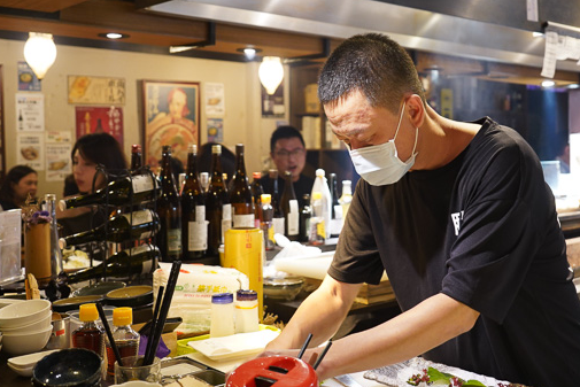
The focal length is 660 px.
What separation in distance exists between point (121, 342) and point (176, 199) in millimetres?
1745

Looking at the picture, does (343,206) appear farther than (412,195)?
Yes

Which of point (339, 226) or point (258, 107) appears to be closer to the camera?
point (339, 226)

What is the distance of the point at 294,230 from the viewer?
3.91 meters

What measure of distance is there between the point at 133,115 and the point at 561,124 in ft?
13.4

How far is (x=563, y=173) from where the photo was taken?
4861 mm

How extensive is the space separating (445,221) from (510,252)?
1.09 ft

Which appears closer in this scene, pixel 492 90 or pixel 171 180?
pixel 171 180

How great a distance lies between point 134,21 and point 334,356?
2.15 m

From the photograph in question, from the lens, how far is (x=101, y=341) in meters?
1.62

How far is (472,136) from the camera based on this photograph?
1886 millimetres

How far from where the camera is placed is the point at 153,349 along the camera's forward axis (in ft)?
4.68

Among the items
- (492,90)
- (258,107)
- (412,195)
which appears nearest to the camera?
(412,195)

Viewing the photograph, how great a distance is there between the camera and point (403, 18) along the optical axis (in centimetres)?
313

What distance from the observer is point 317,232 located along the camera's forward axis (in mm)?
3708

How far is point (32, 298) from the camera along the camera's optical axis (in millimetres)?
2112

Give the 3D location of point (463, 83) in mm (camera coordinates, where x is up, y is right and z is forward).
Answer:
(849, 1338, 4897)

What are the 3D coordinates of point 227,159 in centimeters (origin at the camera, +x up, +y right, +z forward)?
(28, -47, 521)

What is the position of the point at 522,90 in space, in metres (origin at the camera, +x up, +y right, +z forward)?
(0.93, 2.10, 5.69)

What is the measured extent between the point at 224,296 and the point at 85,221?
256cm

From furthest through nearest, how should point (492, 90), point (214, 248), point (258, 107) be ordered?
point (258, 107) > point (492, 90) > point (214, 248)

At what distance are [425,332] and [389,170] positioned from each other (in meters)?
0.54

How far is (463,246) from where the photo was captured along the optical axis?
1.61 m
